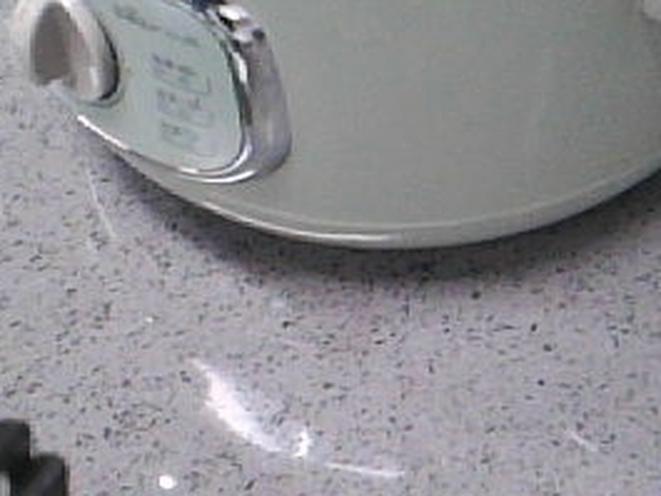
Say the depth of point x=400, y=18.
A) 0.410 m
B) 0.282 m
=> B
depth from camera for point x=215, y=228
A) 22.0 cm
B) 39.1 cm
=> B
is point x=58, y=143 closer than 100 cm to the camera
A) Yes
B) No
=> A
